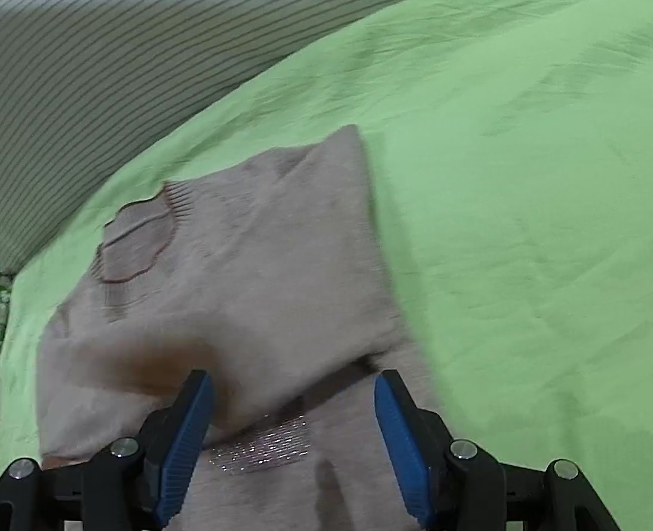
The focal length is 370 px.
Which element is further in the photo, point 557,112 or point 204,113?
point 204,113

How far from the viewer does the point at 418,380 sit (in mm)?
165

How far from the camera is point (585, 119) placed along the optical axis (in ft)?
0.570

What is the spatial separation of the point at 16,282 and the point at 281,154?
0.519 meters

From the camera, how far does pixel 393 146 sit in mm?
231

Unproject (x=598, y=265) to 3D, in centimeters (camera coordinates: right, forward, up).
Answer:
(13.7, 14.8, 0.2)

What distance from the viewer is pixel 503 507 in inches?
2.21

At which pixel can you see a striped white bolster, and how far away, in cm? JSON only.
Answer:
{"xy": [189, 20], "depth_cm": 24.5}

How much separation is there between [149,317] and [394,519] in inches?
9.02

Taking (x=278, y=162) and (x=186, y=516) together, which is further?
(x=278, y=162)

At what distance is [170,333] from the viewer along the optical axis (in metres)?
0.250

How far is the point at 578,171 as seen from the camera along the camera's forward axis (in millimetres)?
168

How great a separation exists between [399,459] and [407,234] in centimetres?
14.0

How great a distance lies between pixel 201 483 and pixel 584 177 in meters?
0.296

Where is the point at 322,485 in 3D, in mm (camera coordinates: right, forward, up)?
(0, 168, -114)

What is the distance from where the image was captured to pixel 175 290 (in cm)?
26.9

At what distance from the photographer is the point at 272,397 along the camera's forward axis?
0.653 feet
